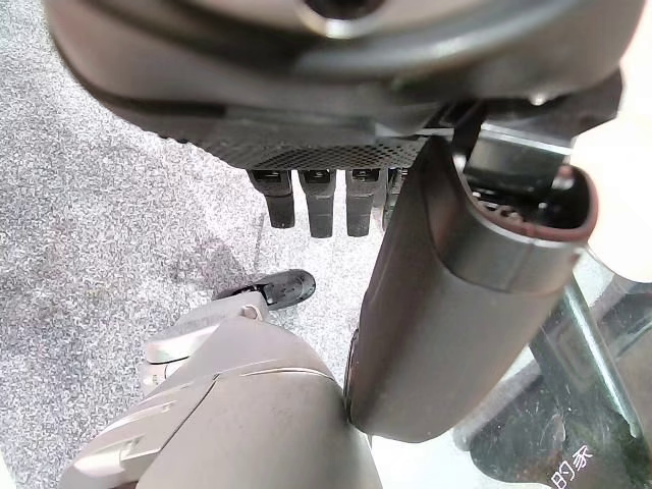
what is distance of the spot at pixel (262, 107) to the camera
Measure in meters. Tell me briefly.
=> I'd say 0.052 m.
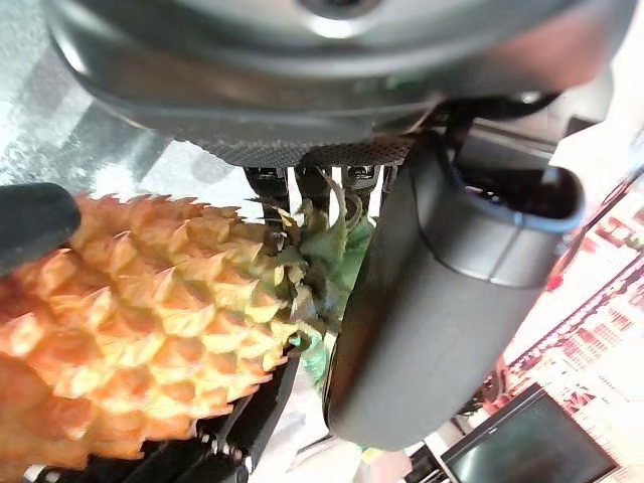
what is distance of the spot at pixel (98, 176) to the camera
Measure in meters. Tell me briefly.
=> I'd say 0.253 m.
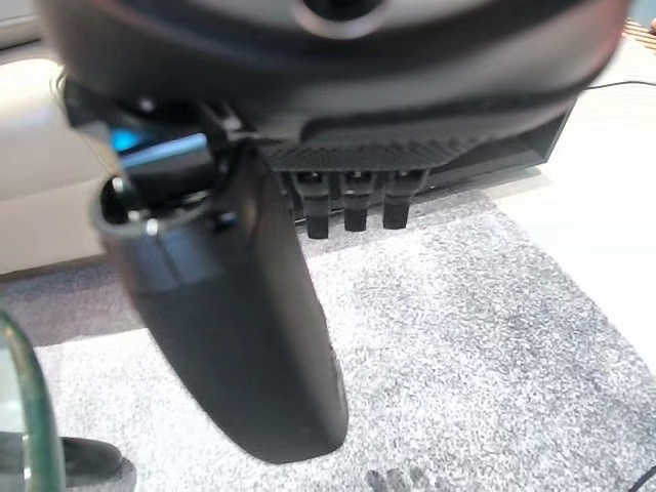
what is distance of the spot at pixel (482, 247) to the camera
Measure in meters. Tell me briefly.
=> I'd say 0.542 m.
